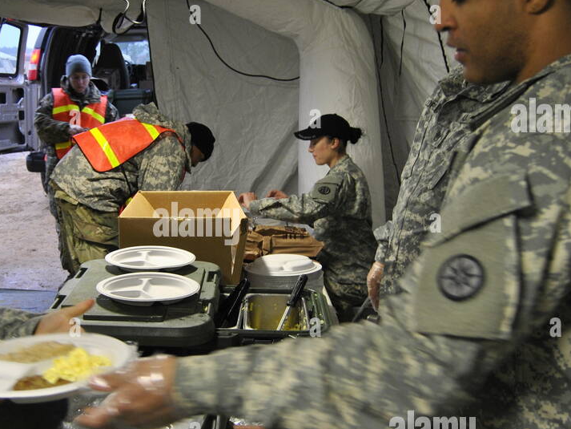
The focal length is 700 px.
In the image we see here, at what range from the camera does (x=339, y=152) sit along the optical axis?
16.1ft

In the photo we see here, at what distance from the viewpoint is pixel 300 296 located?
2963 millimetres

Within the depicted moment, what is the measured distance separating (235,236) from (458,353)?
2.03 meters

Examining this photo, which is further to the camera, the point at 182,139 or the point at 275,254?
the point at 182,139

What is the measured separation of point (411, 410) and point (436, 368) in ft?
0.30

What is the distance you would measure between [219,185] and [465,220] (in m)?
6.38

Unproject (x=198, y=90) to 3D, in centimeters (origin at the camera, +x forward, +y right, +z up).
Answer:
(747, -94, 132)

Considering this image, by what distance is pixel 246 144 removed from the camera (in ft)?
24.6

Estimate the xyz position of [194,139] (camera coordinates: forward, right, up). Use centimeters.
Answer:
(528, -69, 56)

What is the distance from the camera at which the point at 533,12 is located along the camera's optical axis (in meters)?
1.41

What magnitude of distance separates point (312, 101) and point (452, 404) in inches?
186

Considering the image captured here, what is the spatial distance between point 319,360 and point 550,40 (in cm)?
75

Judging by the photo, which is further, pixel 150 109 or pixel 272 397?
pixel 150 109

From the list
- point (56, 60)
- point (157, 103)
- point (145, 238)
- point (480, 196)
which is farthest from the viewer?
point (56, 60)

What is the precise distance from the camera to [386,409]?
4.16ft

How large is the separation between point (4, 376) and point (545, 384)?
1156 millimetres

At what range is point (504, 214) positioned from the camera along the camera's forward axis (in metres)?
1.22

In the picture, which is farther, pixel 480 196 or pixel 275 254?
pixel 275 254

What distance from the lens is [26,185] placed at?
11.5 m

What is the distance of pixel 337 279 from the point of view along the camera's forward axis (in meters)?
4.68

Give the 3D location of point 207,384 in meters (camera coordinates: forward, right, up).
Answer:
(1.35, -0.15, -0.33)

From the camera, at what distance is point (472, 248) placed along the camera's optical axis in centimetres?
123

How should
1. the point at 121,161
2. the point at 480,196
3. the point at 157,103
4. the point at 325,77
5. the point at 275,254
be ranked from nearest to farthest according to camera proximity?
the point at 480,196
the point at 275,254
the point at 121,161
the point at 325,77
the point at 157,103
